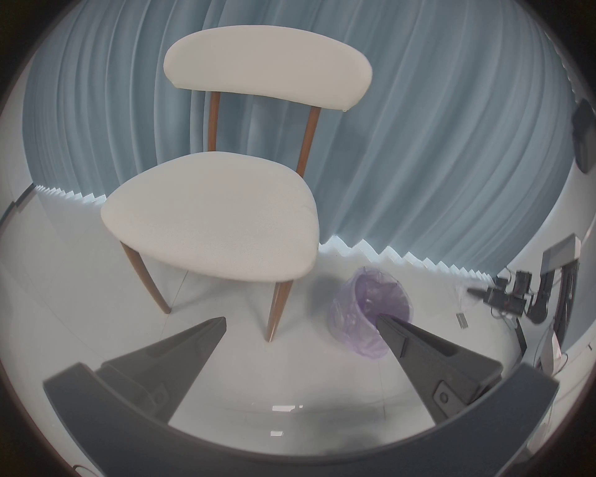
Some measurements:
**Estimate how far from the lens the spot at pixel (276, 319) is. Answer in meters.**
0.360 m

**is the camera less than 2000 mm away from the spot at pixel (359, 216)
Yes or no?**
yes

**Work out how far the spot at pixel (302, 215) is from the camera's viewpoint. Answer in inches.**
10.5 in

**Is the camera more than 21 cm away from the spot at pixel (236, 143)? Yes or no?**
yes

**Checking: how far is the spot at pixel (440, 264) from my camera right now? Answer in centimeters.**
106.2 cm

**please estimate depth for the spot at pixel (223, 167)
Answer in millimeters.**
332 mm

